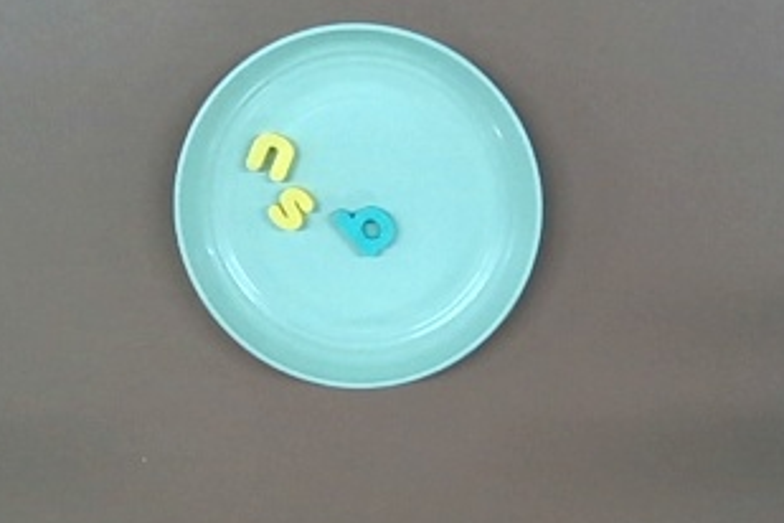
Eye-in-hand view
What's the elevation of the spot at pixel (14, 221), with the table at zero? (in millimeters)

about 0mm

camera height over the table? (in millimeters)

about 550mm

